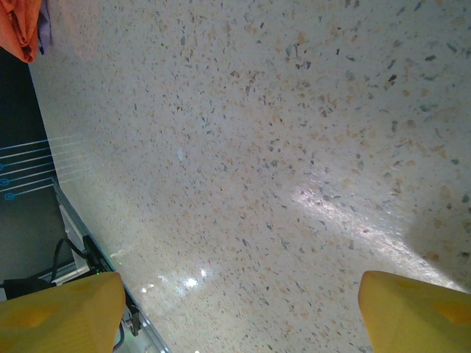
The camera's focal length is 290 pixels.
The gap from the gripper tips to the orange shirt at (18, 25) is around 0.372 m.
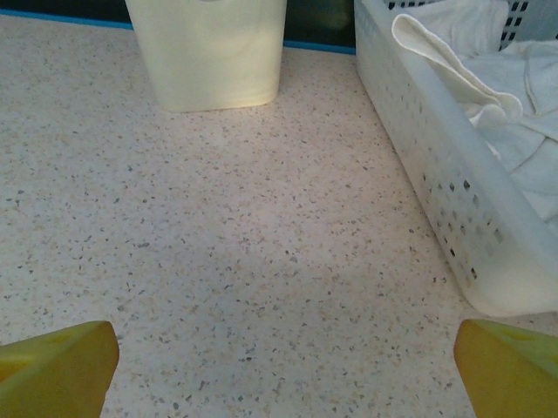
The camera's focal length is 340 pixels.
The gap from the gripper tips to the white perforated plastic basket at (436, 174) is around 0.159 m.
